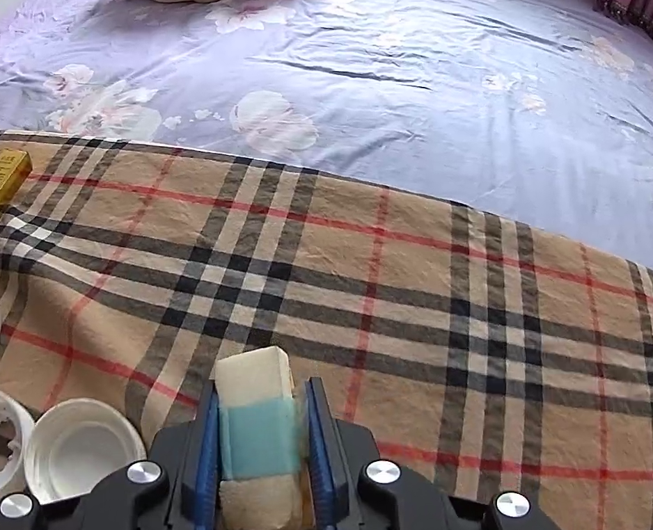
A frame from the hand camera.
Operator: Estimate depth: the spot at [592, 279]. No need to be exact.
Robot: ~7in
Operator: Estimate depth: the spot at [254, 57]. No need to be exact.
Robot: ~29in
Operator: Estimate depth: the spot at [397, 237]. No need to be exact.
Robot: ~7in
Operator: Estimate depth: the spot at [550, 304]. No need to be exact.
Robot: ~6in
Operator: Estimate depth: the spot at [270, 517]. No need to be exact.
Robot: ~3in
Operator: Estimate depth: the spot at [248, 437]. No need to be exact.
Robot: ~4in
